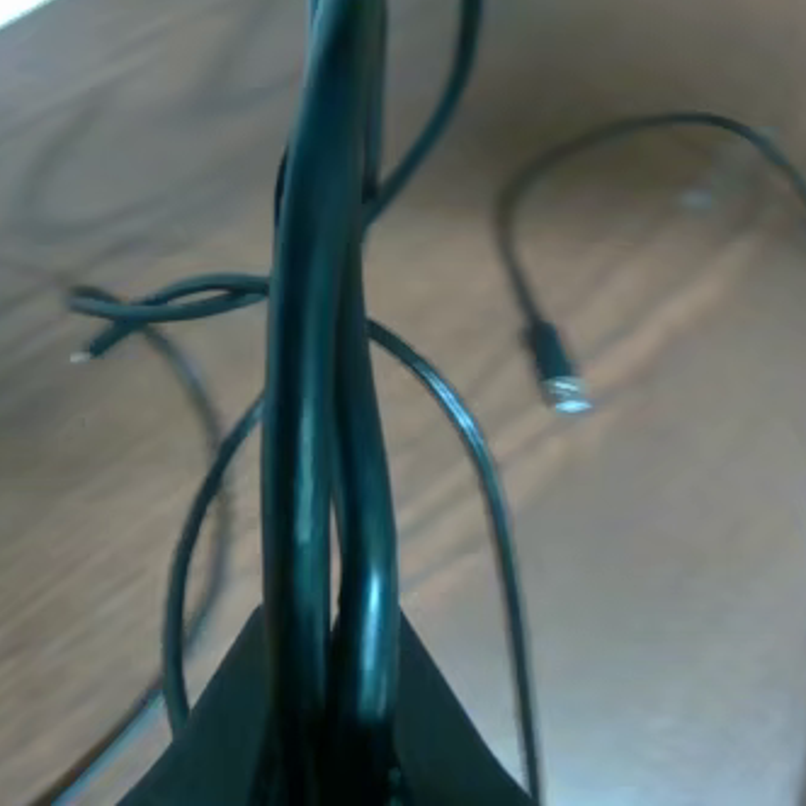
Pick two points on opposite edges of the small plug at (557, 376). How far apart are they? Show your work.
True size ≈ 4.3 cm
Opposite edges: (537, 324), (571, 410)
Apparent size = √((571 − 537)² + (410 − 324)²) = 92 px
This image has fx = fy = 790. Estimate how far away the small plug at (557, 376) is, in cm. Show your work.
Depth = focal length × true size ÷ apparent size = 790 × 4.3 ÷ 92 = 36.9 cm
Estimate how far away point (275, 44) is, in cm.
41.5
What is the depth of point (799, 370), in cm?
38.0
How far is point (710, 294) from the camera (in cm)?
38.9
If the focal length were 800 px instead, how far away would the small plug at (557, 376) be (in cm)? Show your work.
Depth = focal length × true size ÷ apparent size = 800 × 4.3 ÷ 92 = 37.4 cm
